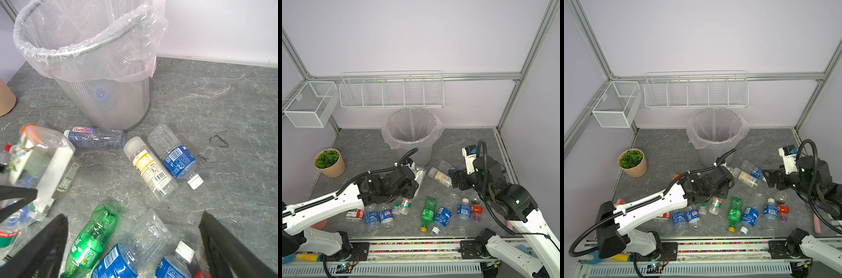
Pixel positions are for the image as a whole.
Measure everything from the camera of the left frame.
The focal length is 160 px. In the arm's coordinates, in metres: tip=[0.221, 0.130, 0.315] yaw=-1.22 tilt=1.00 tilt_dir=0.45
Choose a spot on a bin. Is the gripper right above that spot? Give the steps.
Bin: at (109, 106)
Going straight down, the gripper lands at: (153, 228)
Gap right in the picture ≈ -0.081 m
Gap up in the picture ≈ 0.232 m
Picture right, in the arm's axes = (cos(yaw), sin(yaw)) = (cos(-1.22), sin(-1.22)) = (0.344, -0.939)
Picture up, in the arm's axes = (-sin(yaw), cos(yaw)) = (0.939, 0.344)
Move = gap right × picture right + gap up × picture up = -0.081 × (0.344, -0.939) + 0.232 × (0.939, 0.344) = (0.190, 0.156) m
Target = tip + move = (0.221, 0.130) + (0.190, 0.156) = (0.411, 0.286) m
Length of the move = √(0.190² + 0.156²) = 0.246 m
Lined up (within 0.02 m)? 0.246 ≥ 0.02, so no
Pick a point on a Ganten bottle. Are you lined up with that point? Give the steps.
Ganten bottle: at (94, 138)
Going straight down, the gripper lands at: (153, 228)
Gap right in the picture ≈ -0.146 m
Gap up in the picture ≈ 0.204 m
Picture right, in the arm's axes = (cos(yaw), sin(yaw)) = (cos(-1.22), sin(-1.22)) = (0.344, -0.939)
Picture up, in the arm's axes = (-sin(yaw), cos(yaw)) = (0.939, 0.344)
Move = gap right × picture right + gap up × picture up = -0.146 × (0.344, -0.939) + 0.204 × (0.939, 0.344) = (0.141, 0.207) m
Target = tip + move = (0.221, 0.130) + (0.141, 0.207) = (0.362, 0.337) m
Length of the move = √(0.141² + 0.207²) = 0.250 m
Lined up (within 0.02 m)? 0.250 ≥ 0.02, so no
